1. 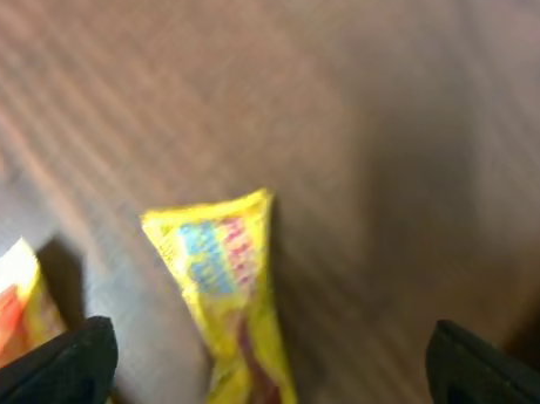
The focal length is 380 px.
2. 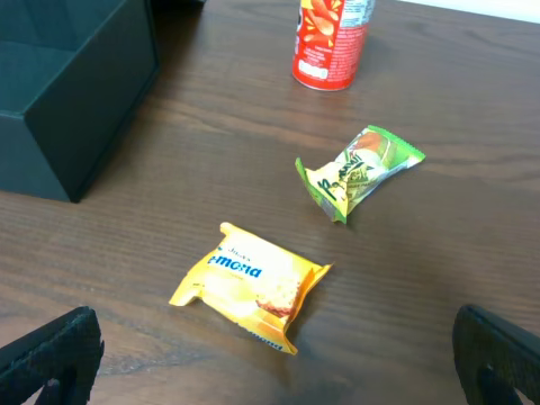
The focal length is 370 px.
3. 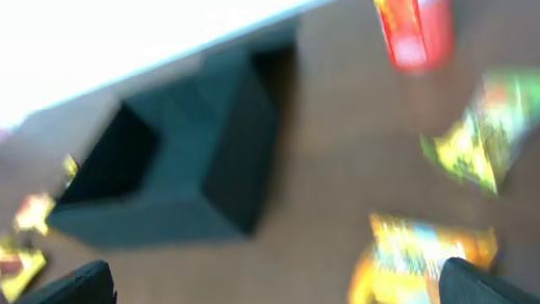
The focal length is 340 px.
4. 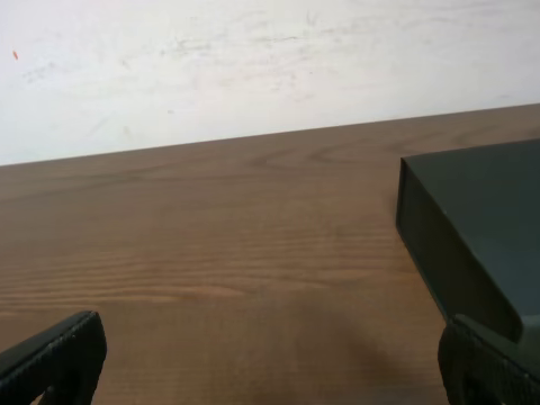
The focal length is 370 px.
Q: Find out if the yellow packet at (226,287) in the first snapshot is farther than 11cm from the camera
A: yes
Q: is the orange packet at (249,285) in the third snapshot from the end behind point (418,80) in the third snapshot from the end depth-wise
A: no
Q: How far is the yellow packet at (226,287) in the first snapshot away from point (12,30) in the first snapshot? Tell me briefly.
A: About 15cm, straight-line.
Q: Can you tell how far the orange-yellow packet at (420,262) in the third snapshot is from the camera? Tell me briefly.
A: Close to 20cm.
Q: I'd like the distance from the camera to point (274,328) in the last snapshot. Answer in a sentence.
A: Point (274,328) in the last snapshot sits about 29cm away.
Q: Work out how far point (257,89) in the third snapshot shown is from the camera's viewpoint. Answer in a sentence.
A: I'd estimate 36cm.
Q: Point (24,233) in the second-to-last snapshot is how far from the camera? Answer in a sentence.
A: Its depth is about 49cm.
